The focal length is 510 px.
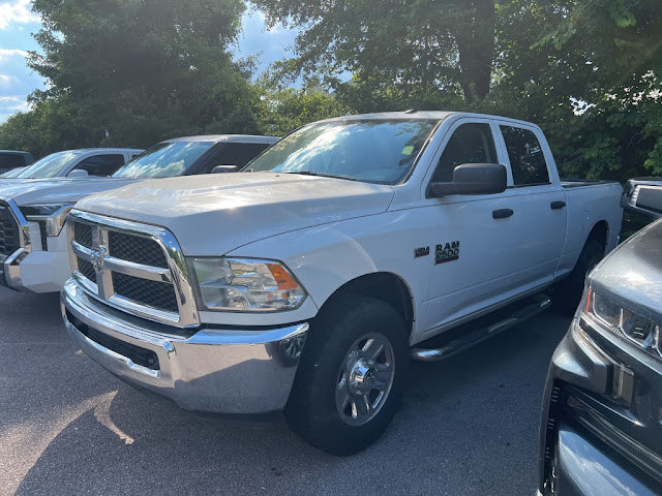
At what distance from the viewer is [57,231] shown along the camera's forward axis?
4594 mm

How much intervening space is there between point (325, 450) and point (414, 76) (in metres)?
10.00

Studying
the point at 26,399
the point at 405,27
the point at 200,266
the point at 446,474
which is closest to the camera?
the point at 200,266

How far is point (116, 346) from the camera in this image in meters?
2.65

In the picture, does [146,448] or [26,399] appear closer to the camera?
[146,448]

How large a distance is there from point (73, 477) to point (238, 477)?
0.83 metres

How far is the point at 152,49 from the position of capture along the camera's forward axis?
14992mm

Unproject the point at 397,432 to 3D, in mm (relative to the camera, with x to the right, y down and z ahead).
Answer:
(402, 1113, 3100)

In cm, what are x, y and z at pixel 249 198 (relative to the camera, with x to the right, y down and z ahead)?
(-41, -25, 260)

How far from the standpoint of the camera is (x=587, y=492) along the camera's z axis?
1.52 meters

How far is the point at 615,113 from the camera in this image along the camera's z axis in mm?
7871

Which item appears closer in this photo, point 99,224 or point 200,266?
point 200,266

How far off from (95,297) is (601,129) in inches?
318

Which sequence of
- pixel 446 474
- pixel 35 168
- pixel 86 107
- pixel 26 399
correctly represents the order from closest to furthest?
pixel 446 474
pixel 26 399
pixel 35 168
pixel 86 107

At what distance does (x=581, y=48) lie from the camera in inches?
328

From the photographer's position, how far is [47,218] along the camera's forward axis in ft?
15.1

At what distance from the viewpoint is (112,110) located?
51.3 ft

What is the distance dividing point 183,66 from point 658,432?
16.6 meters

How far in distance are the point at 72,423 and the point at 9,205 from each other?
244 cm

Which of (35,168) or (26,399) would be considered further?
(35,168)

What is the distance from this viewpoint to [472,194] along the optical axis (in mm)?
3225

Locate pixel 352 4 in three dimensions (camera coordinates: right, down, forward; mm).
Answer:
(425, -4883, 10312)

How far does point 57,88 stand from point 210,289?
16.7 m
